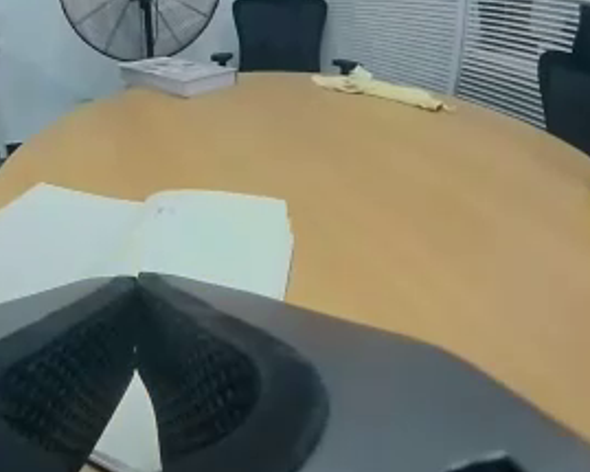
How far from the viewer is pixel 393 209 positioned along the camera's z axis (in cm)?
39.1

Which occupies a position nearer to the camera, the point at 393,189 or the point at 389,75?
the point at 393,189

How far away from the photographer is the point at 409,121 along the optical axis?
2.075ft

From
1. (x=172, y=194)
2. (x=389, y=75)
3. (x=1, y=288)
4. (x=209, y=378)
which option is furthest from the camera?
(x=389, y=75)

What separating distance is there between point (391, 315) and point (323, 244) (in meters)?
0.086

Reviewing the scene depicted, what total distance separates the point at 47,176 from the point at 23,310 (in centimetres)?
34.8

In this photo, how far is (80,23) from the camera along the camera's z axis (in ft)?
3.382

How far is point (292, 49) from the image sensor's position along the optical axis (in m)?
1.589

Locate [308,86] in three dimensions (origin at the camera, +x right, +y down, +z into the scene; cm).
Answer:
(4.9, -34.1, 76.4)

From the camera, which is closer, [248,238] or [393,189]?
[248,238]

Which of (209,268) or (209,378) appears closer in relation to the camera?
(209,378)

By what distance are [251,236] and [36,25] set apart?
6.390 feet

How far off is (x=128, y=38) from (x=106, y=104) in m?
1.017

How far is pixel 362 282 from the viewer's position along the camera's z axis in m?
0.299

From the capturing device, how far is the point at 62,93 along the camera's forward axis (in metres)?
1.503

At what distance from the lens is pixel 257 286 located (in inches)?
10.11

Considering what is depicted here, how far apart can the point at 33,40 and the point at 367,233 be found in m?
2.003

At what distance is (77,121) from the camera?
0.454 meters

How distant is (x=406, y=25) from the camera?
1.329 metres

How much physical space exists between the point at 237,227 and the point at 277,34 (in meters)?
1.611

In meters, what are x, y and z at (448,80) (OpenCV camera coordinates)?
(0.654, -0.555, 1.303)

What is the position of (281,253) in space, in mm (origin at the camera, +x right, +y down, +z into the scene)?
(-10, 14, 289)

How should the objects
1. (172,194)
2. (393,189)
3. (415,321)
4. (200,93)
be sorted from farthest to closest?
(200,93) → (393,189) → (172,194) → (415,321)
